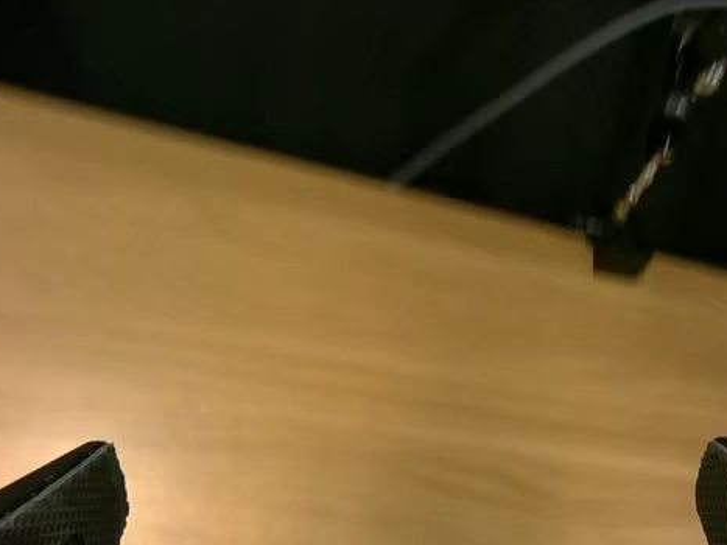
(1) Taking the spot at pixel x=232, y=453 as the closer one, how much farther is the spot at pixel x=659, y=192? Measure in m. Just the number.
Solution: 0.316
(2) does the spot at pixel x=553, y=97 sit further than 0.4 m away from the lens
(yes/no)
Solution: yes
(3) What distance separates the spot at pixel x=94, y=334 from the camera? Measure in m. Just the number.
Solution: 0.407
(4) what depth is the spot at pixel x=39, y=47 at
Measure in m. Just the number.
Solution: 0.586
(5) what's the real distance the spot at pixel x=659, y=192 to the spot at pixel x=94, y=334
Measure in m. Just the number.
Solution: 0.609
